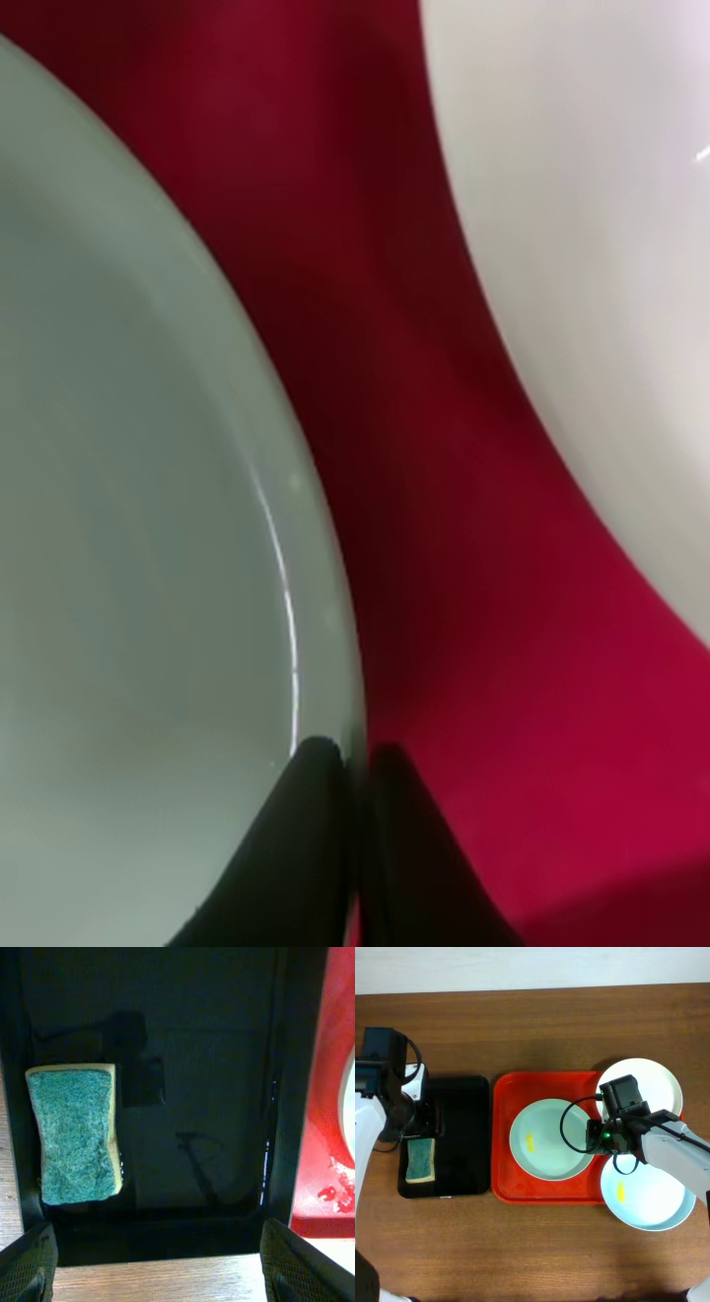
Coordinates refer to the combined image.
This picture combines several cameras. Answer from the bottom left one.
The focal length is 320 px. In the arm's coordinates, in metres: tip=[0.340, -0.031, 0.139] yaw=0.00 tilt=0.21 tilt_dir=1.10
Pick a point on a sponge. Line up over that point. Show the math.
Sponge: at (76, 1133)
Spot straight below the gripper: (140, 1117)
Offset right in the picture ≈ -0.042 m
Offset up in the picture ≈ -0.002 m
Picture right, in the arm's axes = (cos(yaw), sin(yaw)) = (cos(0.00), sin(0.00)) = (1.000, 0.000)
Picture up, in the arm's axes = (-sin(yaw), cos(yaw)) = (0.000, 1.000)
Move = offset right × picture right + offset up × picture up = -0.042 × (1.000, 0.000) + (-0.002) × (0.000, 1.000) = (-0.042, -0.002) m
New position = tip + move = (0.340, -0.031) + (-0.042, -0.002) = (0.298, -0.033) m
Length of the move = √((-0.042)² + (-0.002)²) = 0.042 m
Lined up to begin with (within 0.02 m)? 0.042 ≥ 0.02, so no
